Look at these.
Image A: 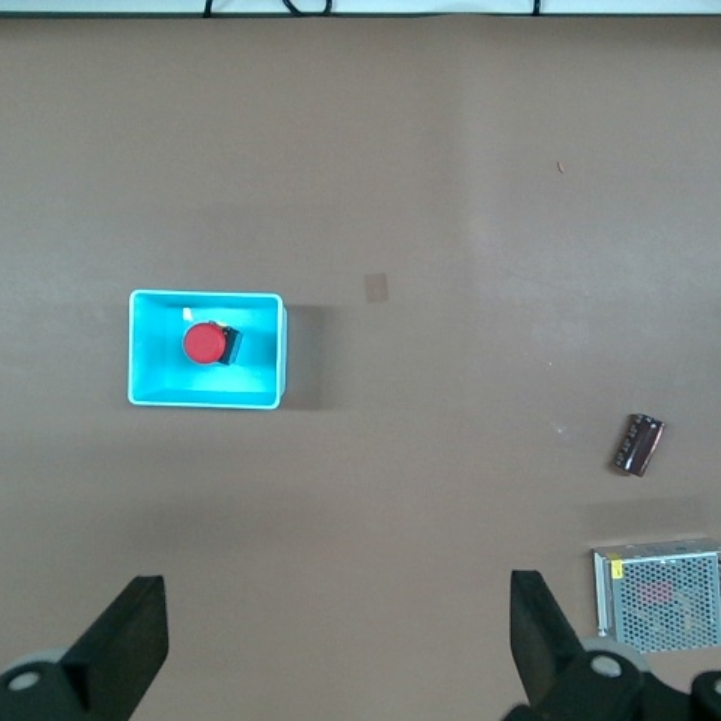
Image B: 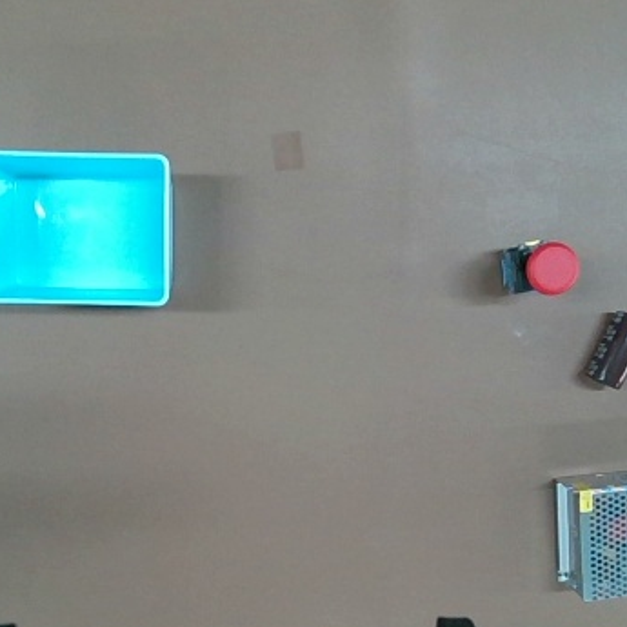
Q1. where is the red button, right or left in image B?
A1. right

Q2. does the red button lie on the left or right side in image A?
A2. left

